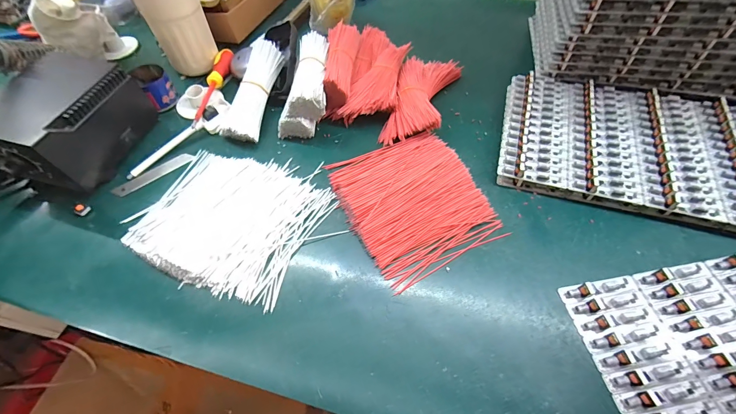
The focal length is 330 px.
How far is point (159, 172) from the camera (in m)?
0.407
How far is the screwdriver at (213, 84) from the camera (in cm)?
47.6
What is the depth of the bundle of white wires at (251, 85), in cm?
44.7
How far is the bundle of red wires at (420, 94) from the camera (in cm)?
46.1
